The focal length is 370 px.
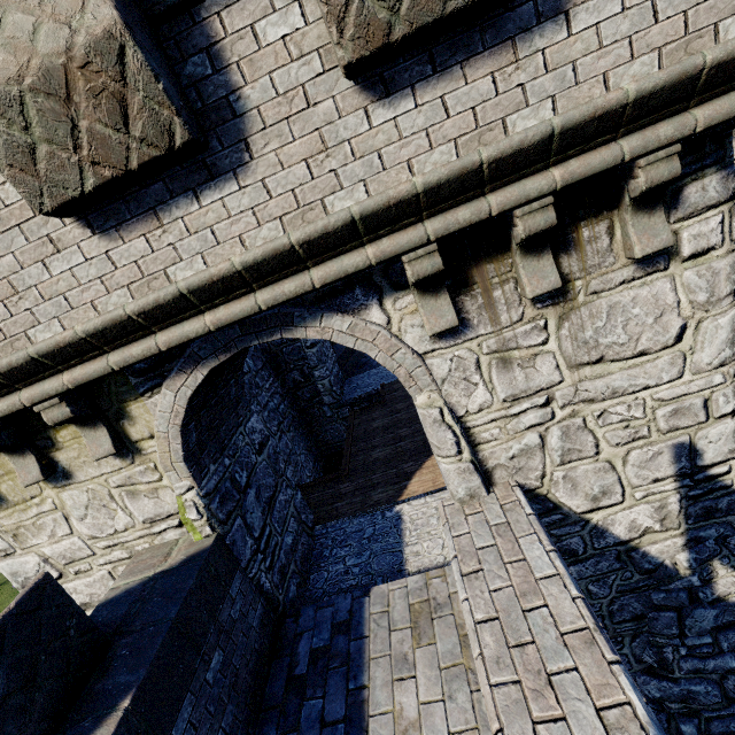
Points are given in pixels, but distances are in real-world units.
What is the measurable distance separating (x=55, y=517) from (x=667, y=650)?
335 inches

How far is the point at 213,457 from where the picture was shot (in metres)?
4.89

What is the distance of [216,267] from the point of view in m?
3.09

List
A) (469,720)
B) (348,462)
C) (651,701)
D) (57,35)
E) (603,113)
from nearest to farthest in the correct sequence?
(57,35) < (603,113) < (469,720) < (651,701) < (348,462)

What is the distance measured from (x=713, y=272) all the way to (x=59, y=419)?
6.71m

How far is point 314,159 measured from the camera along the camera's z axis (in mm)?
2855

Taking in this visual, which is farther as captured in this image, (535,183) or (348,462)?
(348,462)

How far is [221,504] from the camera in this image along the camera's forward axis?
4.72m

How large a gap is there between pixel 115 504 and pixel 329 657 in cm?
322

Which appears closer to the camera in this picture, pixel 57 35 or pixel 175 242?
pixel 57 35

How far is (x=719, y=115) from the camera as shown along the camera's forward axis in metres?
2.77

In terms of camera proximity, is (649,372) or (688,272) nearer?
(688,272)

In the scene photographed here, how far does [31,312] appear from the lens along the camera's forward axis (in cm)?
330

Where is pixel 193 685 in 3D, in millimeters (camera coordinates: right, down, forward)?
(-1647, 3006, 3479)

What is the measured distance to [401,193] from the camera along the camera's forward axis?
2871 millimetres

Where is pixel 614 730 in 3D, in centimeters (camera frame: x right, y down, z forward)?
(149, 219, 222)

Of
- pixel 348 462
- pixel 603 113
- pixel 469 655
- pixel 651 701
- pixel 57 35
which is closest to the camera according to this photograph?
pixel 57 35

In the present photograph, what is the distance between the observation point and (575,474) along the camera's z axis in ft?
14.3

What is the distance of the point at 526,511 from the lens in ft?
12.8

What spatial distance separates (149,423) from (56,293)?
1629 mm

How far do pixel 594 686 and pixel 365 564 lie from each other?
4.03 metres

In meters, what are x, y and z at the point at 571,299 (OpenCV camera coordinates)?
(2.03, -0.68, 3.66)

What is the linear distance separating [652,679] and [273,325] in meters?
7.38
